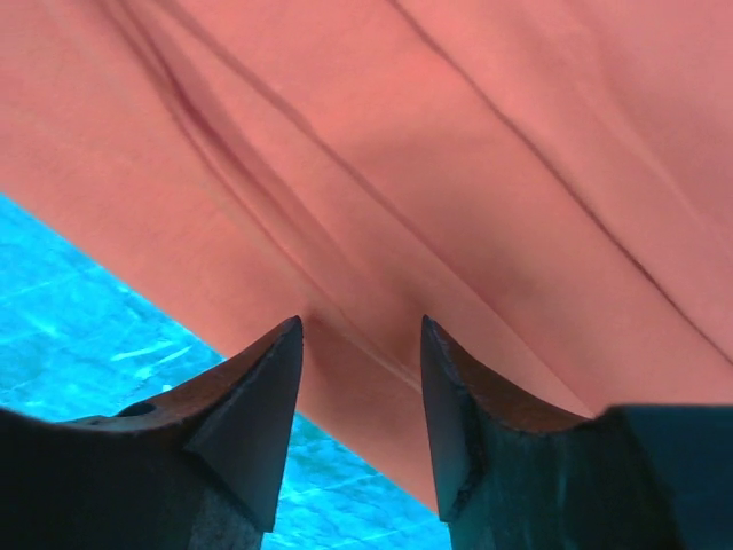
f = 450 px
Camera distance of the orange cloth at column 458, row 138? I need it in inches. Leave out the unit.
5.4
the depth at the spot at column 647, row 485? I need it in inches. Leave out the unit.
1.2
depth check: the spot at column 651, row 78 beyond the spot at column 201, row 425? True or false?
true
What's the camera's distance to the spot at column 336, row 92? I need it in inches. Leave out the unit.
5.3
